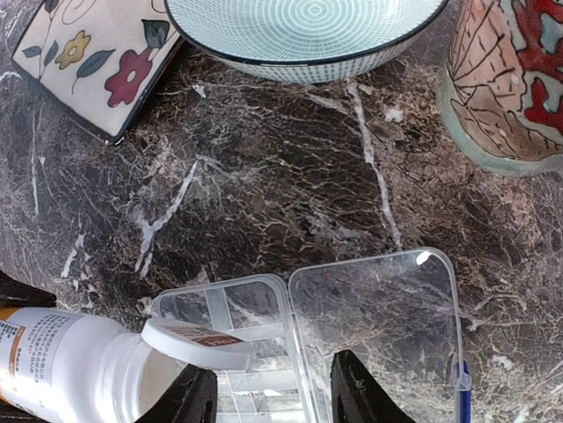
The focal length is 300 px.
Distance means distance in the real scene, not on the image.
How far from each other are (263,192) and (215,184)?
0.025 m

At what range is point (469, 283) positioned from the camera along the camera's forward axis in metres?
0.116

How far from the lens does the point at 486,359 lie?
111 mm

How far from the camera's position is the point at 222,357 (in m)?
0.081

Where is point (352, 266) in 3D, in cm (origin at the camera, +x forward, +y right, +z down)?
(13.0, 3.5, 2.4)

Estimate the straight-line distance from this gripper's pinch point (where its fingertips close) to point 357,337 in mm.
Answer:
51

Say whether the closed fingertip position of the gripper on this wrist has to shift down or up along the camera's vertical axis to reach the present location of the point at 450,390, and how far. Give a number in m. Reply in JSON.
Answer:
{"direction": "down", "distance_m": 0.037}

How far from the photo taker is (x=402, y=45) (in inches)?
3.01

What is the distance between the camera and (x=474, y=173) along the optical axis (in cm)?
11.8

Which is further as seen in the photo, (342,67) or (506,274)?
(506,274)

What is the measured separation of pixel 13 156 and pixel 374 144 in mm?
281

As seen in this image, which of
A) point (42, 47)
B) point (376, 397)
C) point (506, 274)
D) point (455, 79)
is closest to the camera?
point (376, 397)

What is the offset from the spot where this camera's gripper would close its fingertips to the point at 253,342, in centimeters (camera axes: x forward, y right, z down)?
(4.4, -1.0, 1.2)

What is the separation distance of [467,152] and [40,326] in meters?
0.188

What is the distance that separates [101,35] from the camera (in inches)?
6.38

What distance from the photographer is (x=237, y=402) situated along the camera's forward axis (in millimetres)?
138

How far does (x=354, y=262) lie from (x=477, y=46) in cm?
9.9

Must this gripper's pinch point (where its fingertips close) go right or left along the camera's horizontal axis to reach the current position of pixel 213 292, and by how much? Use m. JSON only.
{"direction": "left", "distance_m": 0.030}

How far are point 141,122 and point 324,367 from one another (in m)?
0.164

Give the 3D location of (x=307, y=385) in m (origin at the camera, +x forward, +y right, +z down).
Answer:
(0.131, 0.017, 0.085)

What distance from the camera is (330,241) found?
5.21 inches

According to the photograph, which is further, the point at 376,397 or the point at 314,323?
the point at 314,323

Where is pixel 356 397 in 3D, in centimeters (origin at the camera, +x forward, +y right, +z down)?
(6.7, 2.2, 4.9)

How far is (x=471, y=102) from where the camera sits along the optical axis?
0.085m

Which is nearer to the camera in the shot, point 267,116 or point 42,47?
point 267,116

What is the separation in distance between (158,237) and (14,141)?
190 millimetres

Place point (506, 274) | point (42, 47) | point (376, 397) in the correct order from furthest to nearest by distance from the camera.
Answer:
point (42, 47) → point (506, 274) → point (376, 397)
